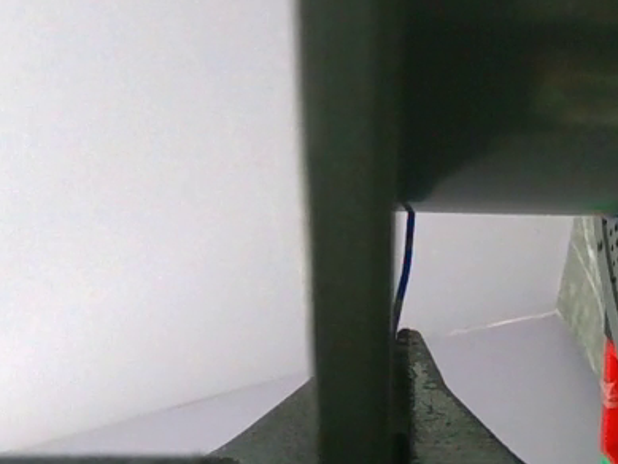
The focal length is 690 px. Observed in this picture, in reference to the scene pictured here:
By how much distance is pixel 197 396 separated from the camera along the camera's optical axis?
32.30 inches

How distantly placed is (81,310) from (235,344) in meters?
0.16

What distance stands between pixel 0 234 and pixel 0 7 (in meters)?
0.21

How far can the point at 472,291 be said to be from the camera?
77.1 cm

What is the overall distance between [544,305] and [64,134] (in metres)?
0.56

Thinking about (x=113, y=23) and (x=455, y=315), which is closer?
(x=113, y=23)

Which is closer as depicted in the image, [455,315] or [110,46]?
[110,46]

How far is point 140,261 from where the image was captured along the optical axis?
664mm

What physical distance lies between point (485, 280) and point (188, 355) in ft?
1.11

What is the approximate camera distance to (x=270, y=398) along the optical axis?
2.631ft

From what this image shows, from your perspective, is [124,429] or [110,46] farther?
[124,429]

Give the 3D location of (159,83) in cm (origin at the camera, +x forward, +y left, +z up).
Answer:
(54.3, 10.9, 11.1)

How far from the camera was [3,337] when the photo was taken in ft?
2.32

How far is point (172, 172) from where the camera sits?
23.60 inches

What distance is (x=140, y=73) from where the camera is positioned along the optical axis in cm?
53.6

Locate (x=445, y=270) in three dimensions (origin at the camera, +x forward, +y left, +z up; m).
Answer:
(0.740, -0.151, -0.043)

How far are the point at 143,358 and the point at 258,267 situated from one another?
174 mm

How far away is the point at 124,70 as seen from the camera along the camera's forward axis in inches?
20.95

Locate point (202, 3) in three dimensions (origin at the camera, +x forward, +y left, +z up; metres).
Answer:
(0.504, 0.072, 0.160)

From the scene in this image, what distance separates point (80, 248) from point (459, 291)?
395 mm

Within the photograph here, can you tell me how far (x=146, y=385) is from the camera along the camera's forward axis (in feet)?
2.60
